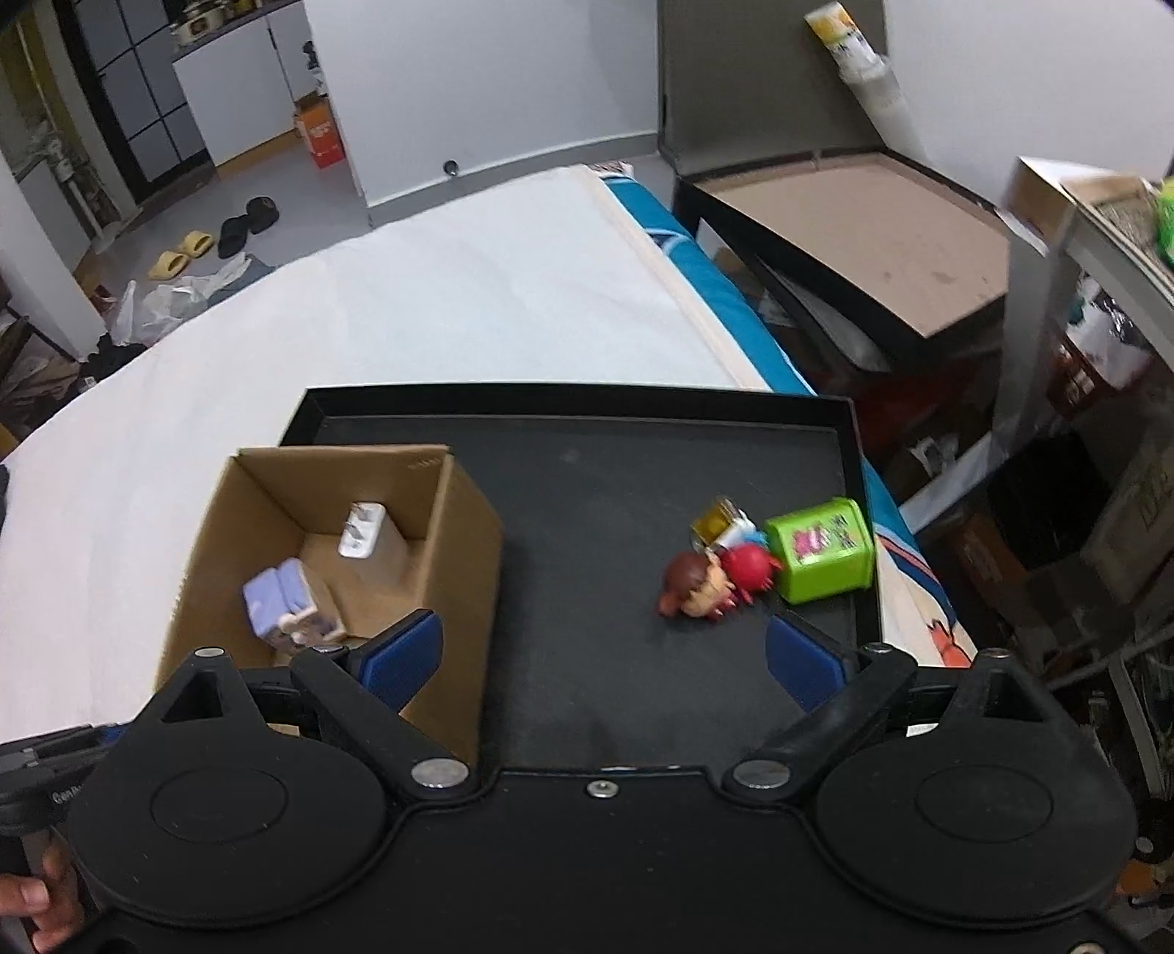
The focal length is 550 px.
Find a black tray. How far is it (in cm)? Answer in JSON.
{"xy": [588, 412], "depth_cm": 38.4}
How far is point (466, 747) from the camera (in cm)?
23.8
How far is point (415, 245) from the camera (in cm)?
54.0
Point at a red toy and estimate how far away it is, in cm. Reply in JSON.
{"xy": [749, 566], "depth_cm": 29.8}
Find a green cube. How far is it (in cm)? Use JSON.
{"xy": [822, 551], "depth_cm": 27.7}
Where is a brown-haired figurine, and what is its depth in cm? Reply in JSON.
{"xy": [694, 584], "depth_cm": 28.5}
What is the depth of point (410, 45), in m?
1.000
